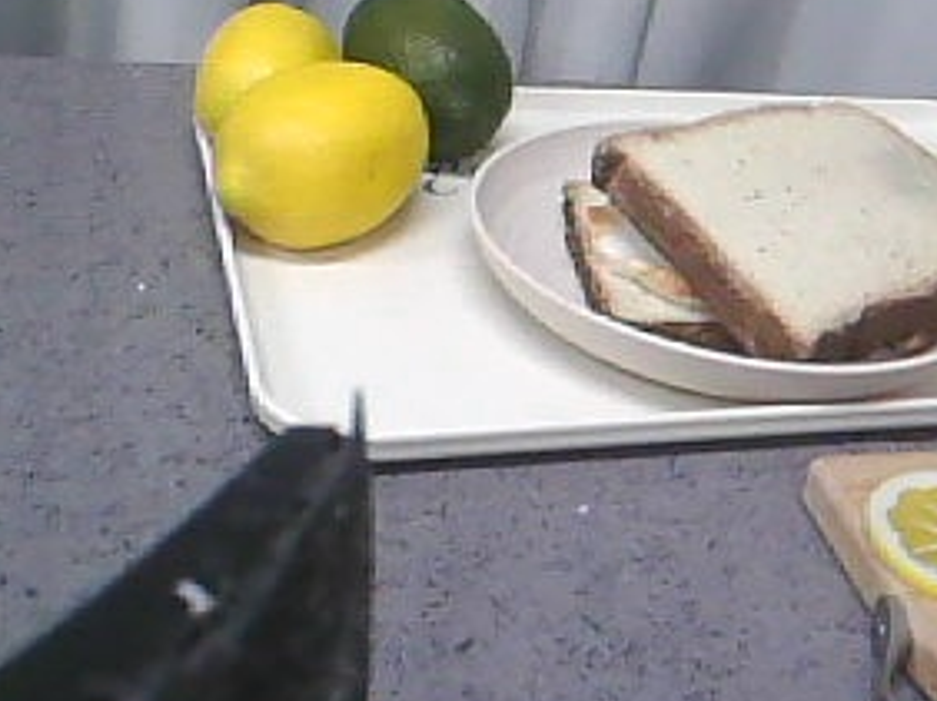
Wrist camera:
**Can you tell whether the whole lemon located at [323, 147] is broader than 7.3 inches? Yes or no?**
No

